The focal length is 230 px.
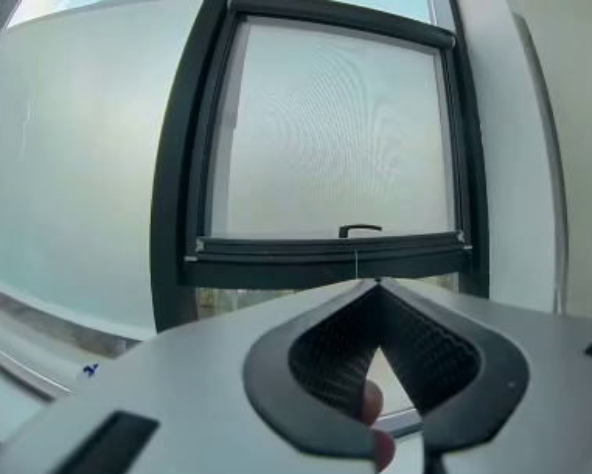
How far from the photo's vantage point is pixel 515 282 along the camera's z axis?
495 mm

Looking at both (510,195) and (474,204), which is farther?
(474,204)

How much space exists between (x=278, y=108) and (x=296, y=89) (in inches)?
3.39

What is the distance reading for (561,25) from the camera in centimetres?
15.4

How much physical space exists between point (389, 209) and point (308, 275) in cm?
32.1

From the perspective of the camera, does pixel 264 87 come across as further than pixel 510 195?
Yes

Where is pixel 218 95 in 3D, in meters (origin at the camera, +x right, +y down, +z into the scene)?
(-0.251, -0.390, 0.623)

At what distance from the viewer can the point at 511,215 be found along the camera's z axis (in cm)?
48.2

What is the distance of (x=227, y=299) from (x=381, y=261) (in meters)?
0.468

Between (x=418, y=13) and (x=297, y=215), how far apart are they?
1.000 meters

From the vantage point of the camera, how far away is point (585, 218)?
10.01 inches

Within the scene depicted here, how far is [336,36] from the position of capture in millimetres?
640

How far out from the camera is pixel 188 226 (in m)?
0.632

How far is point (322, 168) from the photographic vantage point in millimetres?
689

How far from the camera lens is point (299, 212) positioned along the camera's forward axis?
704 mm

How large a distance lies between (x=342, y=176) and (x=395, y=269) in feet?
1.059

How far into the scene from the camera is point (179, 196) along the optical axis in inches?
23.70

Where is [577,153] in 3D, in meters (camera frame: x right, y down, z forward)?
(0.580, -0.137, 0.240)

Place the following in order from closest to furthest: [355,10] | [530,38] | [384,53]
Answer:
[530,38] → [355,10] → [384,53]

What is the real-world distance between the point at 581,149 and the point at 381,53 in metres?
0.737

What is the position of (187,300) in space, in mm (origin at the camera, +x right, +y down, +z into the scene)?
(-297, 178, 674)

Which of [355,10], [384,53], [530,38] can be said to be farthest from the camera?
[384,53]

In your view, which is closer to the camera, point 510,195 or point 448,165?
point 510,195
